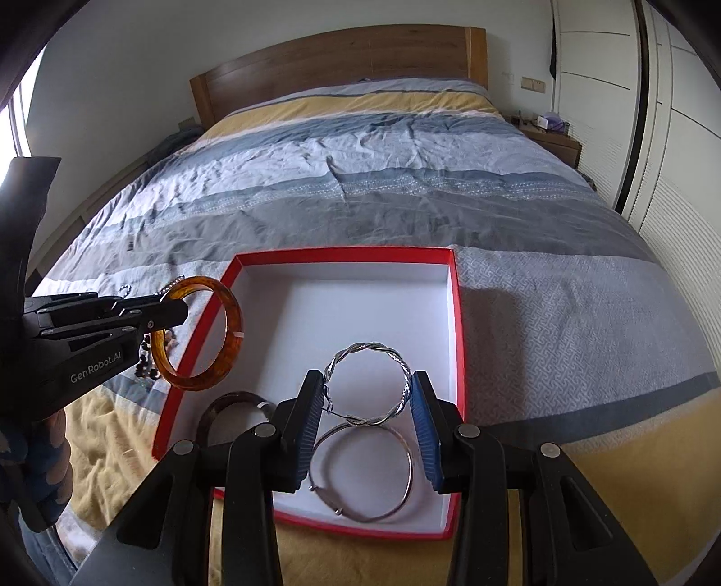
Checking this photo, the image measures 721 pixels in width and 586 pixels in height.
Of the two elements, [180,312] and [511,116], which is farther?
[511,116]

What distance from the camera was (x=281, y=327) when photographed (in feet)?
0.777

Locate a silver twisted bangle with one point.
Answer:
[367, 388]

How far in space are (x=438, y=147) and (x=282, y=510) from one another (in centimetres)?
67.9

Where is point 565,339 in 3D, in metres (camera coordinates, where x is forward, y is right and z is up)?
(0.188, 0.166, -0.027)

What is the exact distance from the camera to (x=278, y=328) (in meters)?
0.237

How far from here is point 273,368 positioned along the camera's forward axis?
213 mm

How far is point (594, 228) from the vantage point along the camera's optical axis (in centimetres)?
29.1

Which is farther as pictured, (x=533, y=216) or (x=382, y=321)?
(x=533, y=216)

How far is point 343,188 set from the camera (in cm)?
41.8

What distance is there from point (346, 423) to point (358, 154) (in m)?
0.544

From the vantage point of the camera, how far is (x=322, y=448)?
17.0 cm

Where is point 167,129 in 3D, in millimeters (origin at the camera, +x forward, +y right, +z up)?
(1360, -1508, 1345)

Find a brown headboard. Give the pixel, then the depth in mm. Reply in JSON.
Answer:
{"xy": [338, 68], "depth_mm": 1137}

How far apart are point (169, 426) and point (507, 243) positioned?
36.6 cm

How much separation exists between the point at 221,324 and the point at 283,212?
0.721ft

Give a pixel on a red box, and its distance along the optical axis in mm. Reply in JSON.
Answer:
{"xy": [458, 315], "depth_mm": 181}

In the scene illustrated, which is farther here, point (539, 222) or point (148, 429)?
point (539, 222)

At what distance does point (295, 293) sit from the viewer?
259 millimetres

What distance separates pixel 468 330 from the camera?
0.689 feet
